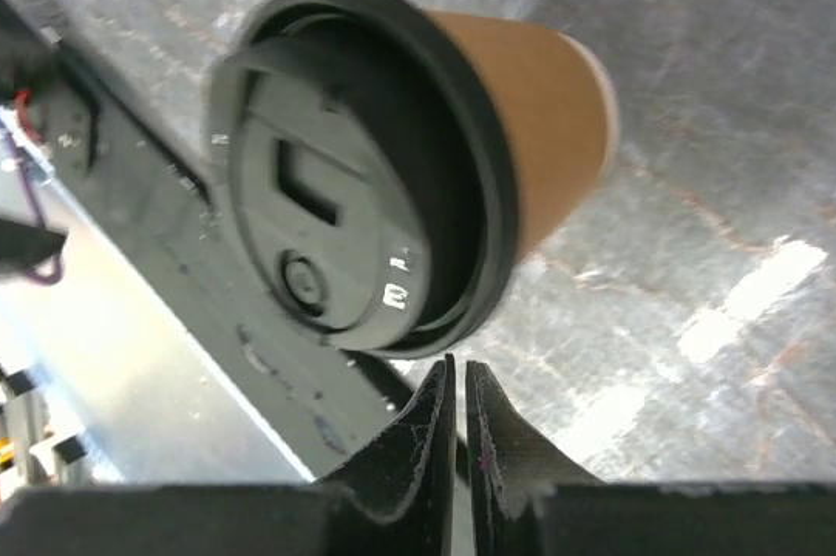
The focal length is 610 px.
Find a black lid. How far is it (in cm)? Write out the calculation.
Pixel: (363, 189)
Edges: (268, 3), (458, 340)
Size in pixels = √((458 - 268)² + (340 - 3)²) = 387 px
Actual size ≈ 8.2 cm
Depth = focal length × actual size / size in pixels = 610 × 8.2 / 387 = 12.9 cm
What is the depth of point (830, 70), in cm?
15.6
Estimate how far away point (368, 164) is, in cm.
11.5
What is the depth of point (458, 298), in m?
0.132
